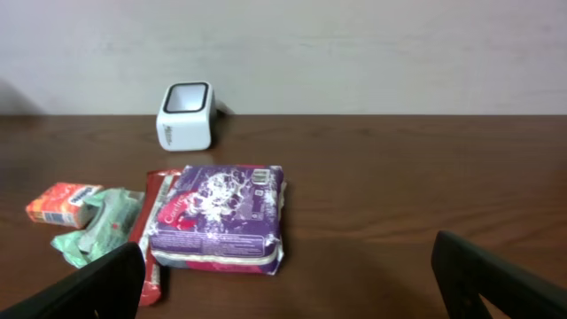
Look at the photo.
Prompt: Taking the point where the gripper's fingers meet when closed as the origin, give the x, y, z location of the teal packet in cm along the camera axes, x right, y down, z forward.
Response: [-18.5, 4.7, 17.3]

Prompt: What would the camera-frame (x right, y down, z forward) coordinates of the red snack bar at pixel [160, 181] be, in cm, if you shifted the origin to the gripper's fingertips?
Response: [-14.4, -0.7, 24.9]

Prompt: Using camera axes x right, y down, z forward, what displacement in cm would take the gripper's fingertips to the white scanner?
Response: [-15.0, -11.2, 37.2]

